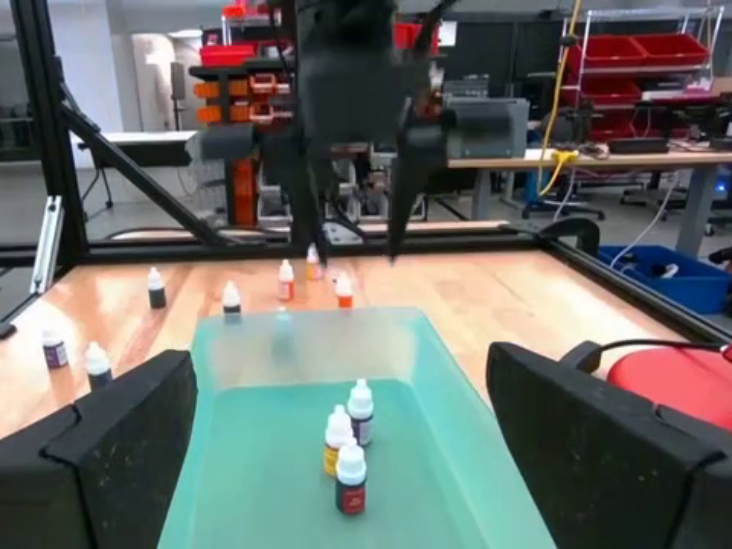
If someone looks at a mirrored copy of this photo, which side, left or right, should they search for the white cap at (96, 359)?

right

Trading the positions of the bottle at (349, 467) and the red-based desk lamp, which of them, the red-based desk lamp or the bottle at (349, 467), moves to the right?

the bottle

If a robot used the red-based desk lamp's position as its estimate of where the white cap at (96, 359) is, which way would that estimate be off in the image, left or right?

right

